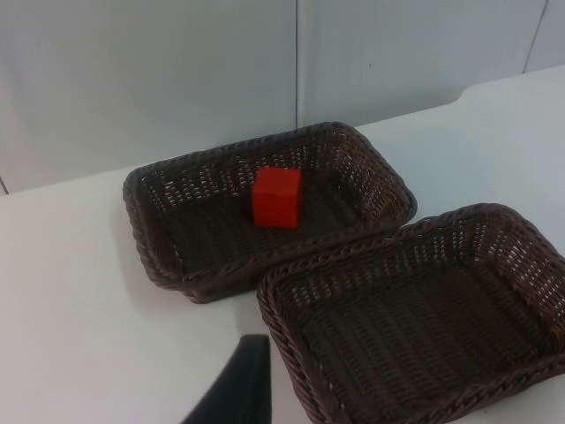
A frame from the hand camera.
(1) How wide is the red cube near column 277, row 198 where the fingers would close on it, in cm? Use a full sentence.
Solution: The physical width of the red cube near column 277, row 198 comes out to 5.2 cm.
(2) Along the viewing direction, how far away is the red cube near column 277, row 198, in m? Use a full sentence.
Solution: From the lens, the red cube near column 277, row 198 is about 0.579 m away.
